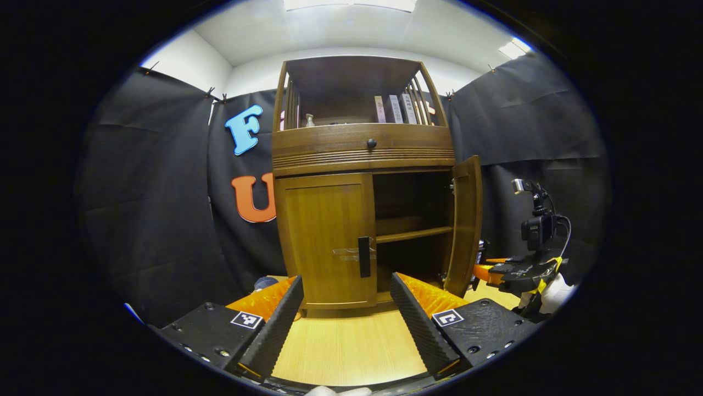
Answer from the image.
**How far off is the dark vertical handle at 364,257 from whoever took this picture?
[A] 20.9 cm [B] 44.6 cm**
[B] 44.6 cm

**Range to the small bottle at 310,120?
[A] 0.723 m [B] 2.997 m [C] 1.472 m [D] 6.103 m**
[A] 0.723 m

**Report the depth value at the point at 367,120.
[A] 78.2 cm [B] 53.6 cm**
[A] 78.2 cm

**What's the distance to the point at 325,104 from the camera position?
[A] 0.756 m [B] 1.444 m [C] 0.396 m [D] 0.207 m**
[A] 0.756 m

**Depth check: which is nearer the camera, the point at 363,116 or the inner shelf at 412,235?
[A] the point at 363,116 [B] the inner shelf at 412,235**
[B] the inner shelf at 412,235

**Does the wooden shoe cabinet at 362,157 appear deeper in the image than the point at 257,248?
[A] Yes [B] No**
[B] No

